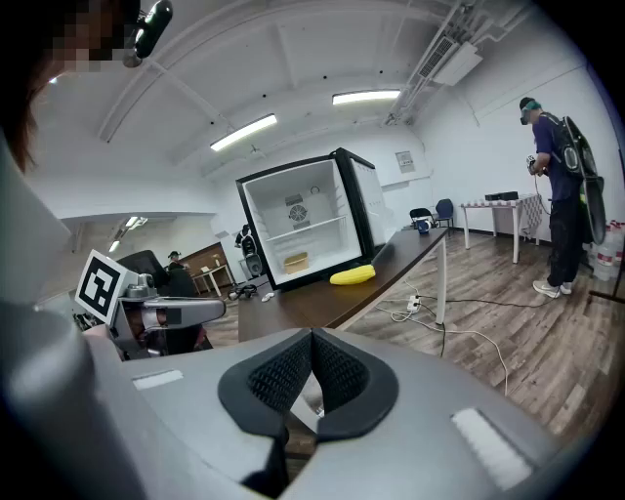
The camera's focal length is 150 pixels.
The depth at pixel (x=268, y=123) is 195 cm.
The distance from the camera to pixel (x=338, y=316) is 35 cm.
When pixel (x=372, y=297) and pixel (x=310, y=363) are compared by distance to the camera, the closer is pixel (x=310, y=363).
Seen from the camera, pixel (x=279, y=173) lies at a depth of 54 cm.
From the lens, pixel (x=243, y=168) is about 332 cm away.
